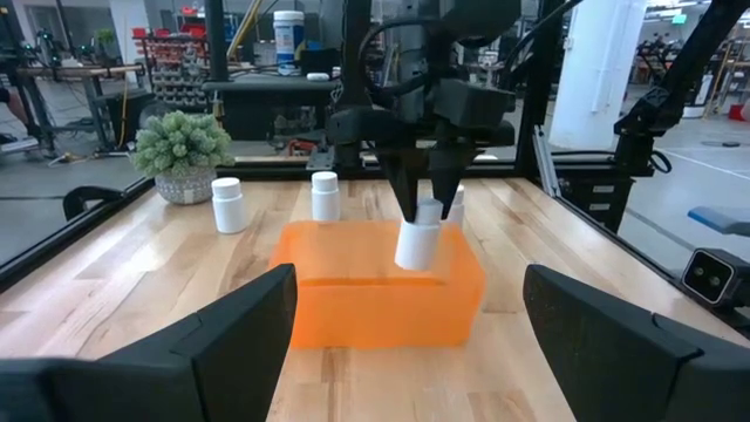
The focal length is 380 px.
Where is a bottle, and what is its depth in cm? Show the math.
Position in the image: (230, 215)
Edge pixels: (225, 179), (233, 232)
Apparent size = √((233 - 225)² + (232 - 179)²) = 54 px
Real size ≈ 7.9 cm
Depth = focal length × real size / apparent size = 380 × 7.9 / 54 = 55.6 cm
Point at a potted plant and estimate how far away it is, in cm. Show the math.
Position in the image: (183, 141)
Edge pixels: (155, 180), (217, 124)
Apparent size = √((217 - 155)² + (180 - 124)²) = 84 px
Real size ≈ 13.8 cm
Depth = focal length × real size / apparent size = 380 × 13.8 / 84 = 62.4 cm
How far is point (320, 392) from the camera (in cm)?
30.6
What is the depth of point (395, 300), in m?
0.325
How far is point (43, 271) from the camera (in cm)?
46.1
